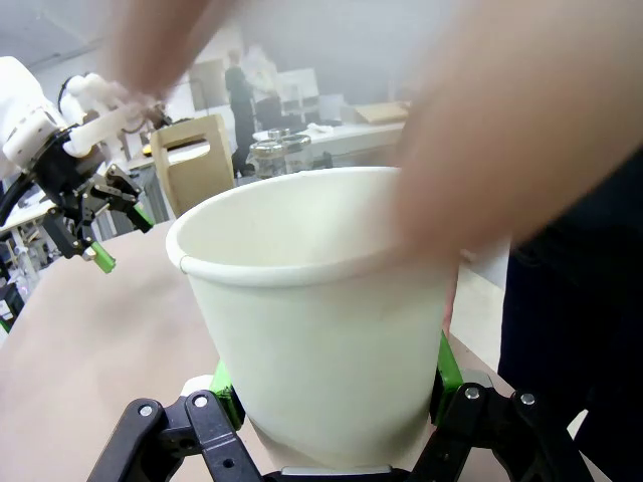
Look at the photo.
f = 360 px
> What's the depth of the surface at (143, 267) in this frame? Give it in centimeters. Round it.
60 cm.
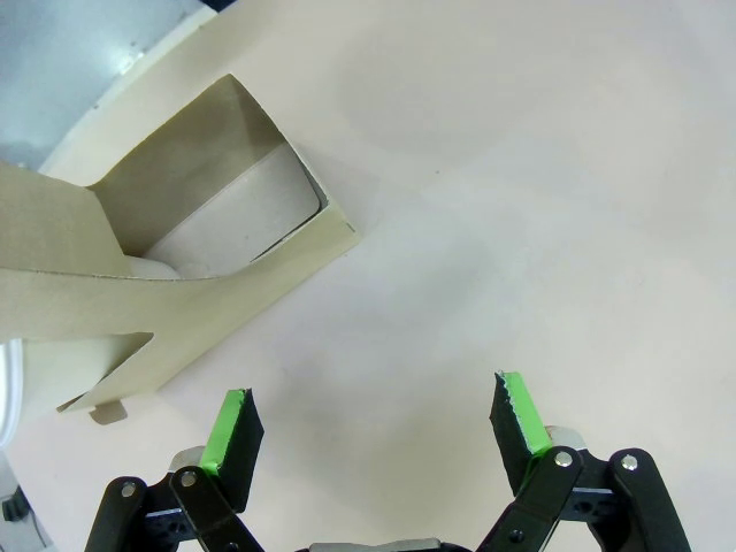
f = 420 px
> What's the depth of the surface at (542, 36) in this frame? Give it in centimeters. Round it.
24 cm.
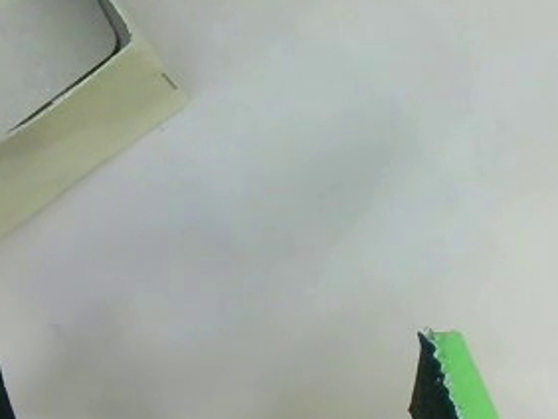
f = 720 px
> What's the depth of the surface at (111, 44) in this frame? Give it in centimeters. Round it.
24 cm.
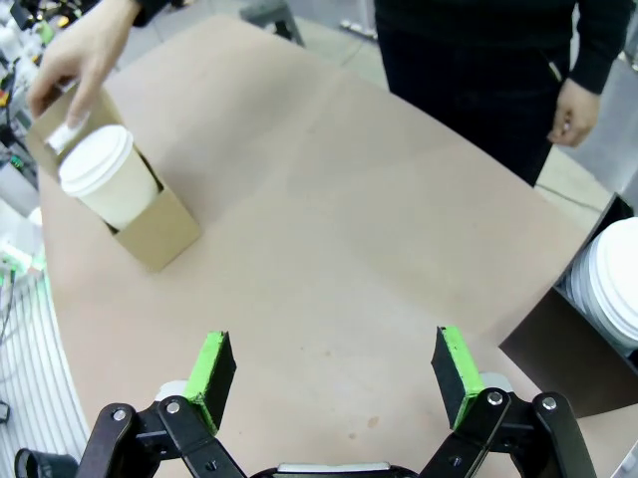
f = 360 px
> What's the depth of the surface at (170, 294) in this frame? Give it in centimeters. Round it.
41 cm.
